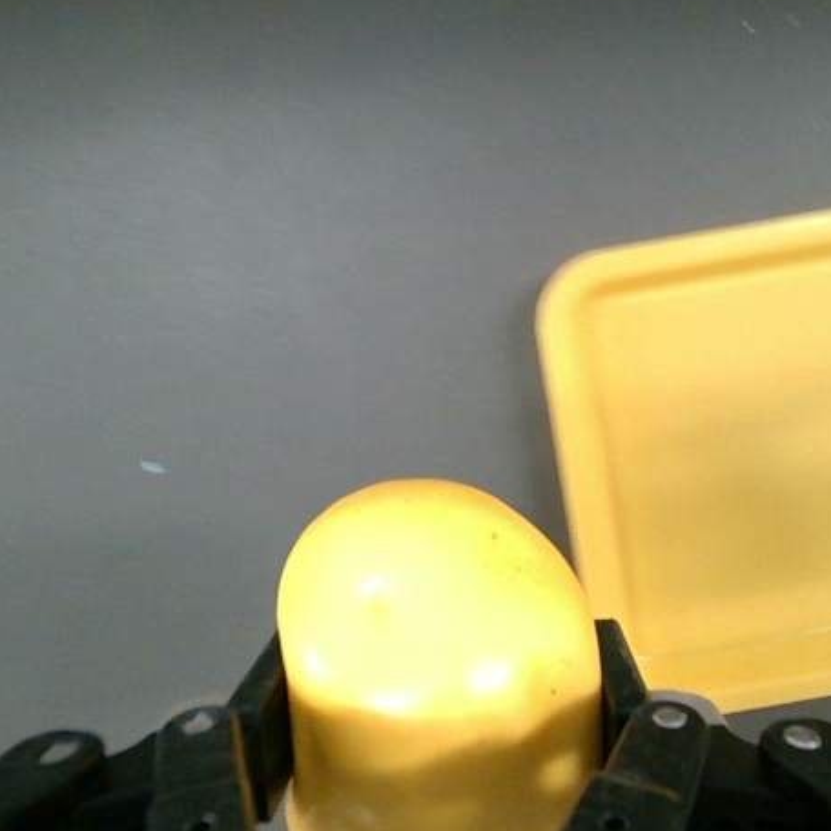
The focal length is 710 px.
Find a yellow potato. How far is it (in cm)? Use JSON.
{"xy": [438, 622], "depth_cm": 12.5}
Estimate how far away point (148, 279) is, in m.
0.378
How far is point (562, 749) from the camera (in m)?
0.125
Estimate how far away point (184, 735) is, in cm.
11.0
